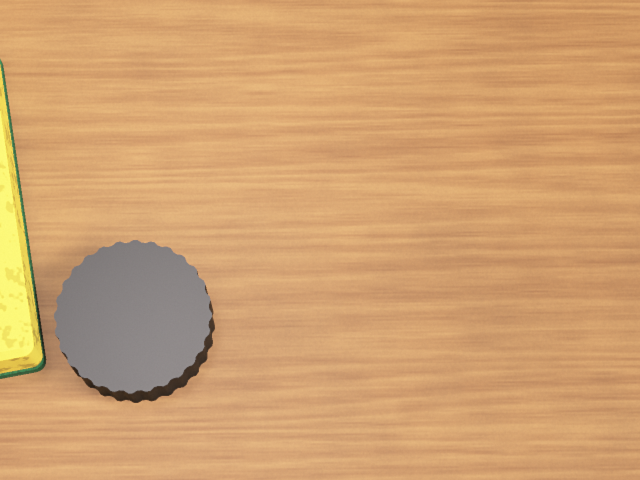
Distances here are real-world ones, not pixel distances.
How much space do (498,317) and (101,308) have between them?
121mm

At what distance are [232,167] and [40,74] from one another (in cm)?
7.0

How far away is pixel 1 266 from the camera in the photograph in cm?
45.0

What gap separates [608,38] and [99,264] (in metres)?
0.180

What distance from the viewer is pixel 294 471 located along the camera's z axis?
1.501 ft

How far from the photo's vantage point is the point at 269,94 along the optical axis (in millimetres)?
493

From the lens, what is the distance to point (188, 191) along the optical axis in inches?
19.01

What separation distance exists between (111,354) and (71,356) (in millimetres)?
12

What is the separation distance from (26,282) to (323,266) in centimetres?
9.1

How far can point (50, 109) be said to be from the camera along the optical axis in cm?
49.1

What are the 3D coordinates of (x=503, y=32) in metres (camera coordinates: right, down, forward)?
(0.060, -0.067, 0.499)

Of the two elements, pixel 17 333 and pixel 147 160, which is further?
pixel 147 160

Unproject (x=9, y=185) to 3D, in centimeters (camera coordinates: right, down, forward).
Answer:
(-9.3, -1.6, 45.9)

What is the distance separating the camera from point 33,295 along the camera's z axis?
18.26 inches

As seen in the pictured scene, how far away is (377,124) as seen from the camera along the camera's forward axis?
490mm

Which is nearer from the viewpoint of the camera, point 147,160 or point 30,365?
point 30,365

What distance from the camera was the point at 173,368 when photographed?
45.1 cm

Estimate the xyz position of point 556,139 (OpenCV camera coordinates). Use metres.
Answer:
(0.075, -0.032, 0.488)

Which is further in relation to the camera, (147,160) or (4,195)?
(147,160)

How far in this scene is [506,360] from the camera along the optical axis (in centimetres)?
46.7
